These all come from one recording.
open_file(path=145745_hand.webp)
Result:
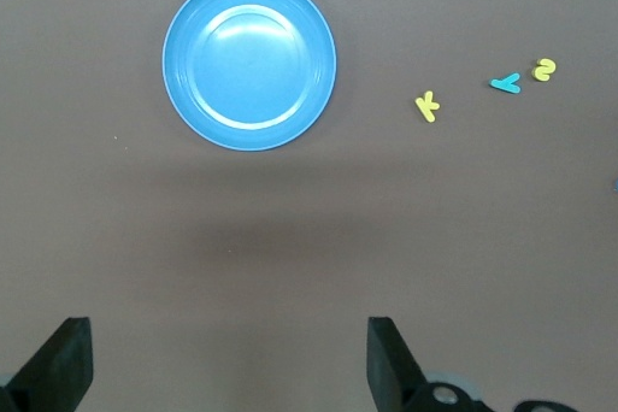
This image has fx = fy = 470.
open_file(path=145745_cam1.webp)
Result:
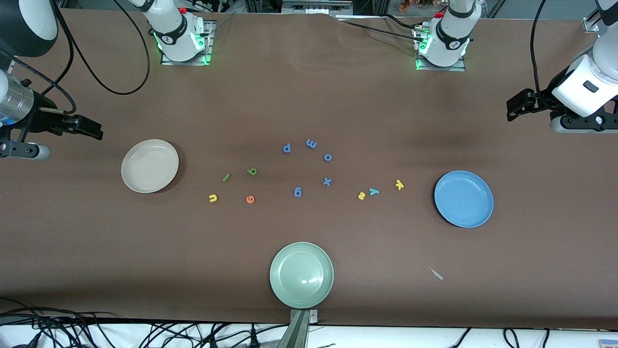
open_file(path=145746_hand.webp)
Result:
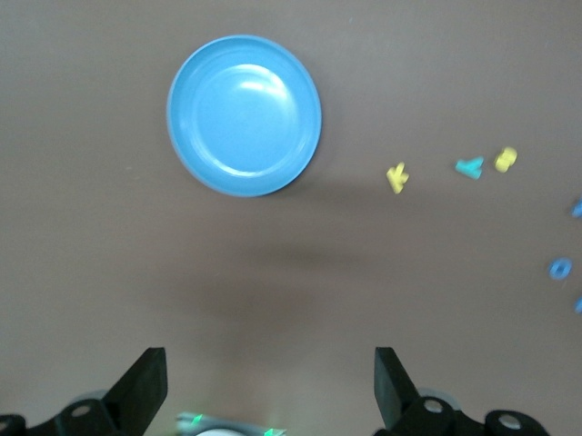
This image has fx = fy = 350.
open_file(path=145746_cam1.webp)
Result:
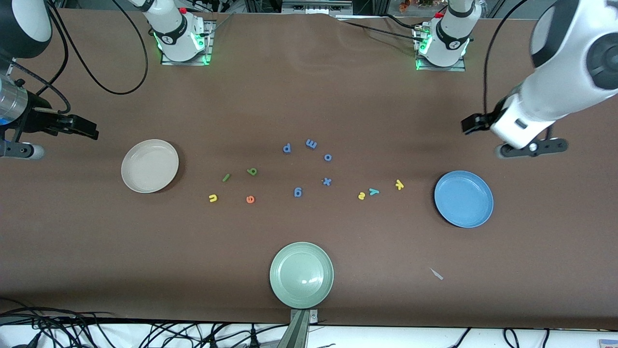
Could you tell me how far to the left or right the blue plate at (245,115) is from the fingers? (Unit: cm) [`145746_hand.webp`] left 5.4
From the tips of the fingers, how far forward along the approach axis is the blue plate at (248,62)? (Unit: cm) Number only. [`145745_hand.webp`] 39.5
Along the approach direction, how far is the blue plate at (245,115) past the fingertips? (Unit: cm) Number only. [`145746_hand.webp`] 31.5
